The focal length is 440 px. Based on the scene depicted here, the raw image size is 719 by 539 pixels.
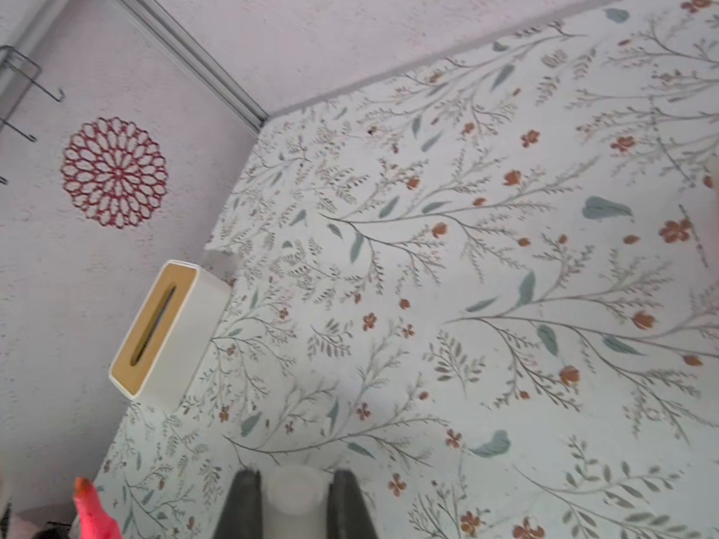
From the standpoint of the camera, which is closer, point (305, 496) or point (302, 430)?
point (305, 496)

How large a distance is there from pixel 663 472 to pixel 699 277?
0.110 meters

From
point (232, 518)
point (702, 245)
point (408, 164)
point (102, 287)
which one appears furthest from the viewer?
point (102, 287)

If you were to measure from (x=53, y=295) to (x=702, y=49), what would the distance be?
0.785 metres

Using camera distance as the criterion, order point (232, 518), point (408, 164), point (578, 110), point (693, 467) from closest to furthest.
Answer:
point (232, 518) → point (693, 467) → point (578, 110) → point (408, 164)

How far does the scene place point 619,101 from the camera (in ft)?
1.246

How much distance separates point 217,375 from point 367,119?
1.209 feet

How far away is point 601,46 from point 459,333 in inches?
10.75

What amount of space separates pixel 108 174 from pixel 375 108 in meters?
0.439

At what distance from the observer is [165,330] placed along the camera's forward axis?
0.544 metres

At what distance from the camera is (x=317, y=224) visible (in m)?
0.550

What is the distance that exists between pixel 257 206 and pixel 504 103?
1.231ft

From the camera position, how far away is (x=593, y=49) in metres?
0.418

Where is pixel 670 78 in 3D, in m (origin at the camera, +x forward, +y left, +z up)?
(0.364, -0.232, 0.137)

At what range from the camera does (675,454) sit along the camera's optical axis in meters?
0.266

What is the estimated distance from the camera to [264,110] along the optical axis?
2.734ft

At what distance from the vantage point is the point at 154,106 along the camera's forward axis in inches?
27.88

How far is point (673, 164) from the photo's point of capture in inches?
13.13

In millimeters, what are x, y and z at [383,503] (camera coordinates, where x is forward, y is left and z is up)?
(344, -15, -164)

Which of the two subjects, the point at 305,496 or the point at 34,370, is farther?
the point at 34,370

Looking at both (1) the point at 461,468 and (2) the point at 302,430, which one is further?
(2) the point at 302,430

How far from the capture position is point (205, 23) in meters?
0.678

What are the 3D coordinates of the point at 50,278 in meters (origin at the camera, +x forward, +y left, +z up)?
(0.607, 0.470, -0.014)
